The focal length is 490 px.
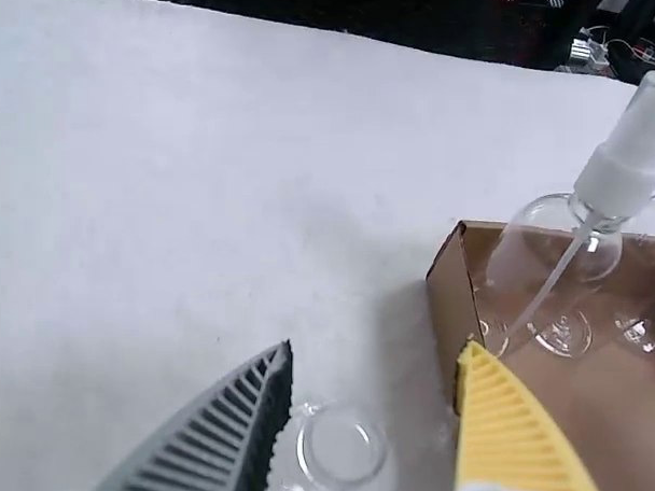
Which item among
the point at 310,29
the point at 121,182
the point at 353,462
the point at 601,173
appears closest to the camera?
the point at 601,173

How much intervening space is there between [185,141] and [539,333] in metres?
0.22

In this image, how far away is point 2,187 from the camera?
0.24 meters

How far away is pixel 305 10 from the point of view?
1.805 ft

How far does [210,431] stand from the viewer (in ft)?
0.29

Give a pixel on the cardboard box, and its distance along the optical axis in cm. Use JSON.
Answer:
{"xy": [458, 282], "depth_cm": 21.7}

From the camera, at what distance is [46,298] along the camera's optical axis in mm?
218

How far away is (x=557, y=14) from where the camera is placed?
1.840 feet

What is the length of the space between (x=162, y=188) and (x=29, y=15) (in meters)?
0.17

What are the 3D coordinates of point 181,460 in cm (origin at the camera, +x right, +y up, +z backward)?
(-2.5, -3.7, -8.3)

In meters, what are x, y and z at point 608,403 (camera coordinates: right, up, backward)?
(0.137, -0.077, -0.237)

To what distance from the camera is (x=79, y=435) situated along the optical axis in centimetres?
19.0

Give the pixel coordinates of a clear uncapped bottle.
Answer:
(339, 451)

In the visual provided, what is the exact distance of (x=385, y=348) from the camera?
9.12 inches

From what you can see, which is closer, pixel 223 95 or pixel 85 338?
pixel 85 338

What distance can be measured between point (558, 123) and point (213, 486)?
0.35 m

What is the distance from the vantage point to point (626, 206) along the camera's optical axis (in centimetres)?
15.7

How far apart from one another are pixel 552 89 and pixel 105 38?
0.32 m

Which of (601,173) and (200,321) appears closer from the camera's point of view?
(601,173)
